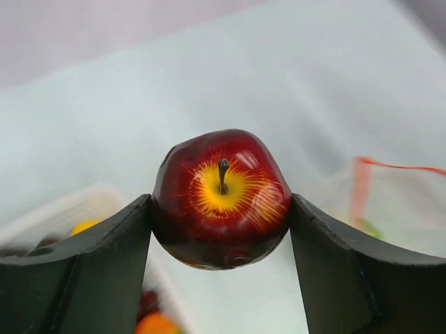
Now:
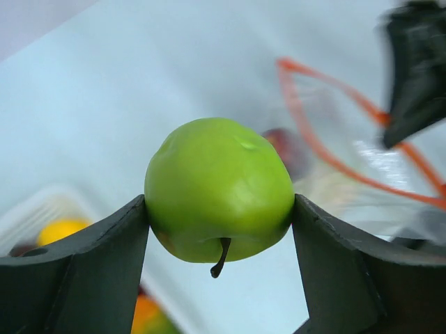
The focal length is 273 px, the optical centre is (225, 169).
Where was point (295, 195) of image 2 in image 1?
on the gripper
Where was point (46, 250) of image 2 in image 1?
on the gripper
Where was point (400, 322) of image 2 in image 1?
on the gripper
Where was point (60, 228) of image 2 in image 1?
hidden
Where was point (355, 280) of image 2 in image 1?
on the gripper
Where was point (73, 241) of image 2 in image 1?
on the gripper
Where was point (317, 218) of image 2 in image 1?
on the gripper
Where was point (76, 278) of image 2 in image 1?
on the gripper
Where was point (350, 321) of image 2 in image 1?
on the gripper
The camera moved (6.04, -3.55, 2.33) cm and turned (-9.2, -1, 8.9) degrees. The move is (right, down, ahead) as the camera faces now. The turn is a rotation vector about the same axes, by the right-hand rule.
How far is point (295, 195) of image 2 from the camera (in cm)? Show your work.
Match in image 1: it moves with the camera, so can't triangulate
Estimated depth: about 14.0 cm
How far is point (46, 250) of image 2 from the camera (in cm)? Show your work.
Match in image 1: it moves with the camera, so can't triangulate
Estimated depth: about 7.9 cm
